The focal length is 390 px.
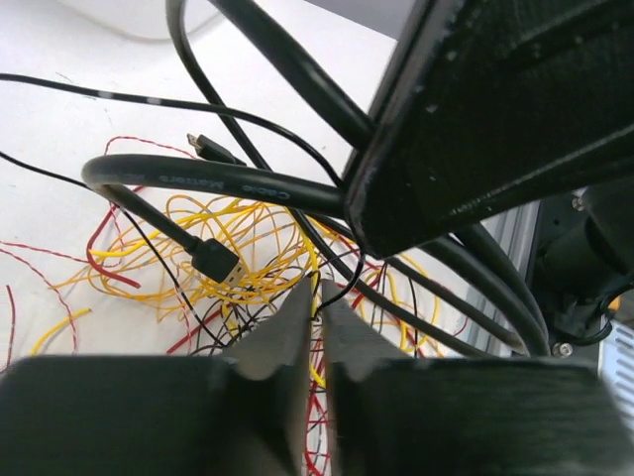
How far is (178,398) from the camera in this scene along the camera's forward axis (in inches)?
1.27

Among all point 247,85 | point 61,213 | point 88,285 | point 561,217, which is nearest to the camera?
point 88,285

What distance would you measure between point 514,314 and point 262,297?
229mm

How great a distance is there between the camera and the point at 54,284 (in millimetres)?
305

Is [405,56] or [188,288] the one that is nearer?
[405,56]

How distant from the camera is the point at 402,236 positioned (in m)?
0.072

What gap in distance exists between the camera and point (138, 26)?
17.25 inches

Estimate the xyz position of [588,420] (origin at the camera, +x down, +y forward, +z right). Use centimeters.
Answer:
(1.4, 3.0, 2.2)

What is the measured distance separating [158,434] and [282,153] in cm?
38.1

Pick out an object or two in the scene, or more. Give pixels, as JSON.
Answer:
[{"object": "thin black cable", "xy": [346, 290]}, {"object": "black plug", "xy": [214, 259]}]

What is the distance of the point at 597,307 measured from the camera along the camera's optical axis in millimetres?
335

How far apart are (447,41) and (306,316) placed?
0.073 m

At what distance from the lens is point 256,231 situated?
33.6 centimetres

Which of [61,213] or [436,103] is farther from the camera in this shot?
[61,213]

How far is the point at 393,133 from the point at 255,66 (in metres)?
0.439

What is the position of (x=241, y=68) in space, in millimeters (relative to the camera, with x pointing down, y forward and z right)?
(-204, 449, -72)

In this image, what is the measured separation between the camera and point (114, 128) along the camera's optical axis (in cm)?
38.7

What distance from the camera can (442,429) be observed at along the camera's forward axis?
0.097 feet
